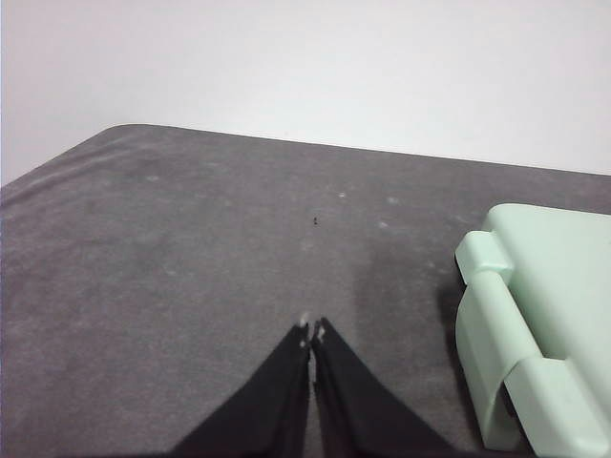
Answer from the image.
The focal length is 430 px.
- Estimate the distance from the camera to the spot at pixel x=195, y=171. Roughly is fine. Tell me briefly.
- About 57 cm from the camera.
- Can you tell how far the spot at pixel x=580, y=215 is from the camera? Roughly is fine. Answer in a sentence.
- I'd estimate 33 cm.
- How far is the spot at pixel x=256, y=52 away from the spot at pixel x=587, y=399? Roughly is fine. Tell me briefly.
- About 61 cm apart.
